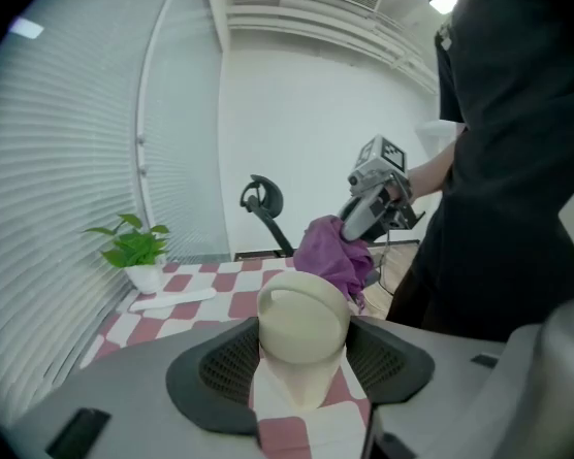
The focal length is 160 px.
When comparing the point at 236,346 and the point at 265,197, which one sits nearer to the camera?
the point at 236,346

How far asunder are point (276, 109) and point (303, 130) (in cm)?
32.9

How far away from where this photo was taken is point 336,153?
5.045ft

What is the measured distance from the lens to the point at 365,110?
1.40 meters

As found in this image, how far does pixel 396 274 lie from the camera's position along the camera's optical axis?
1.46m

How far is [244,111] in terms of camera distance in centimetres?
127.5

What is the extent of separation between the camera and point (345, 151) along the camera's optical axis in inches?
60.68

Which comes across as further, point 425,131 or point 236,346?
point 425,131

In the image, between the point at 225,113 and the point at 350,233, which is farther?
the point at 225,113

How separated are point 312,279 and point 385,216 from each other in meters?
0.22

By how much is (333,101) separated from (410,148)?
3.943 ft

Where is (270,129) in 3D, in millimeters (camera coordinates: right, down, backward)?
(-166, -959, -1371)

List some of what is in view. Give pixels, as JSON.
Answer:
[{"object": "small potted green plant", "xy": [134, 250]}]

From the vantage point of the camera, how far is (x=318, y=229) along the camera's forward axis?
20.6 cm

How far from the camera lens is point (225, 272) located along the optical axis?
1.455 feet

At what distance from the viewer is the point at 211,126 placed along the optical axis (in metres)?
1.09

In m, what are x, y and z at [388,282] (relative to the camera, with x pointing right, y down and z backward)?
(1.052, 0.542, -1.364)

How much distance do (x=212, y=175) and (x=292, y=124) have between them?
0.91m
